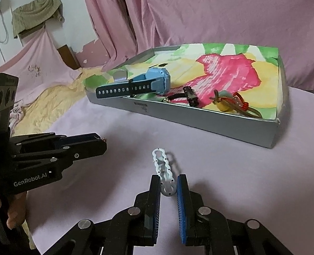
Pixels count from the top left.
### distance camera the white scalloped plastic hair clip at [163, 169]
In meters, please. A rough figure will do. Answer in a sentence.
The white scalloped plastic hair clip at [163, 169] is at a depth of 0.14 m.

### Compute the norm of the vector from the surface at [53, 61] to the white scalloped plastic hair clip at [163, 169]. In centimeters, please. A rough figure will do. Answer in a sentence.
The vector from the surface at [53, 61] to the white scalloped plastic hair clip at [163, 169] has a length of 259 cm.

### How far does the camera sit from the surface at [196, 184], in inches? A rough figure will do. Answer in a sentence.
The depth of the surface at [196, 184] is 5 in.

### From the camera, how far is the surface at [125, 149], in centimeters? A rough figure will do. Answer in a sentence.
The surface at [125, 149] is at a depth of 19 cm.

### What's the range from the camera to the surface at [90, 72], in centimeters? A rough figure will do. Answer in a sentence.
Seen from the camera, the surface at [90, 72] lies at a depth of 190 cm.

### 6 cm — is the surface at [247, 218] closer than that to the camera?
no

